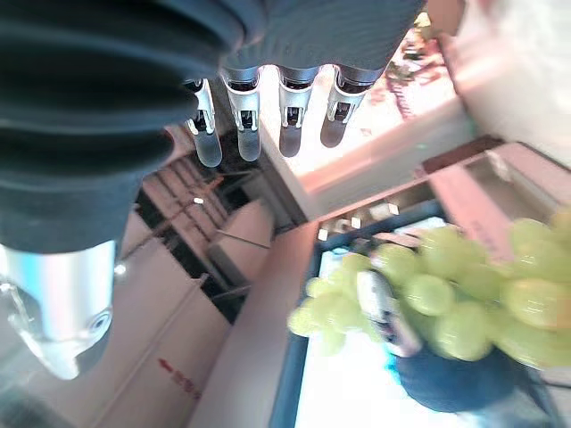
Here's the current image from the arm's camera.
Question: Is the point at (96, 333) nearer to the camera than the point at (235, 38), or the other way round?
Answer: The point at (235, 38) is nearer the lens.

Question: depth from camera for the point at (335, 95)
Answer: Somewhere near 14.1 centimetres.

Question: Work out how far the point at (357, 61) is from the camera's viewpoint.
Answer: 9.3 centimetres.

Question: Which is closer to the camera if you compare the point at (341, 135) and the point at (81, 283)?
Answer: The closer one is the point at (81, 283).

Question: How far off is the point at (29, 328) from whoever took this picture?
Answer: Looks like 7.5 centimetres.

